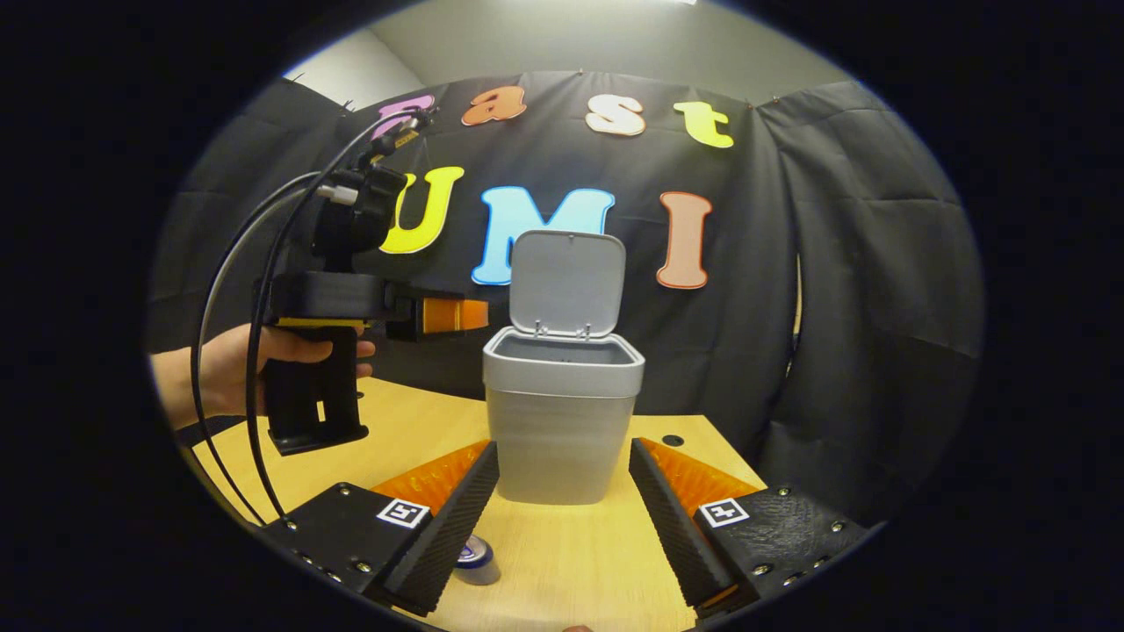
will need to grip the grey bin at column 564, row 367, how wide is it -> My estimate is 18 cm.
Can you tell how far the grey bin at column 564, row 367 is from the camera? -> It's about 29 cm away.
